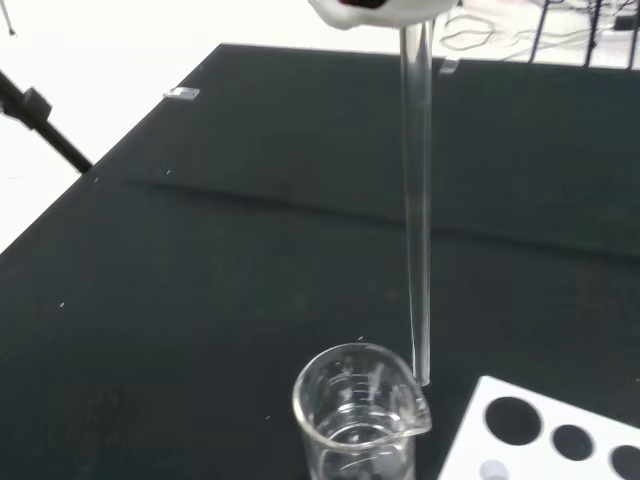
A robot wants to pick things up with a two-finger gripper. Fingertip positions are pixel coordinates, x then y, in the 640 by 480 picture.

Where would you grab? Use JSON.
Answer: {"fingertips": [[284, 430], [440, 413]]}

